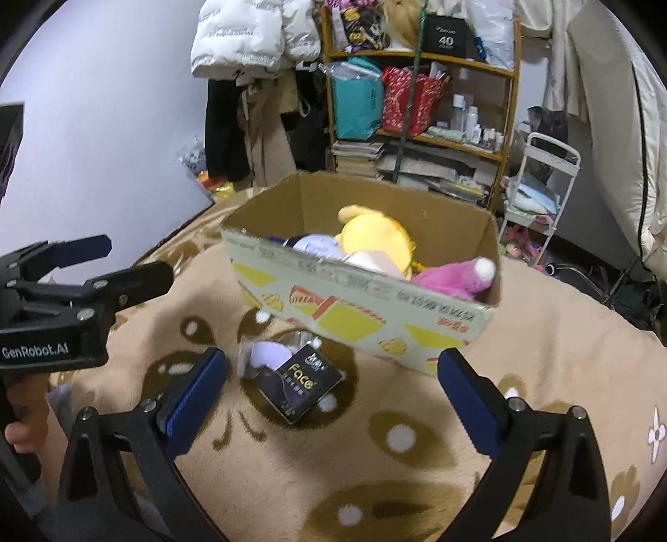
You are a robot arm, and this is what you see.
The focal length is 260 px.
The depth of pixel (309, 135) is 1.029 m.
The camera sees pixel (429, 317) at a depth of 0.172 m.
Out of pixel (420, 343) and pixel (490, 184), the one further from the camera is pixel (490, 184).
